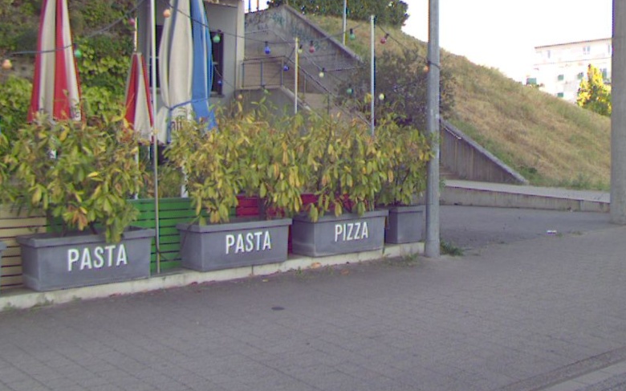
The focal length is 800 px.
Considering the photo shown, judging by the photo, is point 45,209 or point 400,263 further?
point 400,263

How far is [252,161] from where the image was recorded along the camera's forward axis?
806 centimetres

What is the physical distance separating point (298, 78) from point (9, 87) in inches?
392

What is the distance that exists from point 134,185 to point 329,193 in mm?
2286

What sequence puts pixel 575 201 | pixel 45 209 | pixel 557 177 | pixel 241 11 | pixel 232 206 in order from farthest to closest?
pixel 241 11
pixel 557 177
pixel 575 201
pixel 232 206
pixel 45 209

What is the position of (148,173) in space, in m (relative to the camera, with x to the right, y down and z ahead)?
(-1.42, -0.19, 7.06)

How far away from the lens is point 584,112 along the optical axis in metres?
30.0

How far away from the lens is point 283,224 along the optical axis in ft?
25.8

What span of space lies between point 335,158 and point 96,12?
1438cm

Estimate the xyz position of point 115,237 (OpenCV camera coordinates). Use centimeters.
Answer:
(-163, 33, 677)

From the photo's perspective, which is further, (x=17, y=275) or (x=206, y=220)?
(x=206, y=220)

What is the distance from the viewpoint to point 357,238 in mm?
8479

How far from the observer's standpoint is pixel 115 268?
683 centimetres

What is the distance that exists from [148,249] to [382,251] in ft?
9.26

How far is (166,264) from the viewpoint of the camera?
768 centimetres

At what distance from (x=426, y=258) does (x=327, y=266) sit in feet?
3.80

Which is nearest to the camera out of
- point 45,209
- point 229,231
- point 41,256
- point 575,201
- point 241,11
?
point 41,256

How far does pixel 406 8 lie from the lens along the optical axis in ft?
103

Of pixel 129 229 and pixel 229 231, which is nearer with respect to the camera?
pixel 129 229

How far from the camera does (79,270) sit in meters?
6.69

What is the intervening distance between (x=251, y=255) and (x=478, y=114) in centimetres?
1715

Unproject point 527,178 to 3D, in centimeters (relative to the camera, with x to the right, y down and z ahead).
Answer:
(536, -41, 1961)

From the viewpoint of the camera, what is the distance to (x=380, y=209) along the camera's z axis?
8608 mm
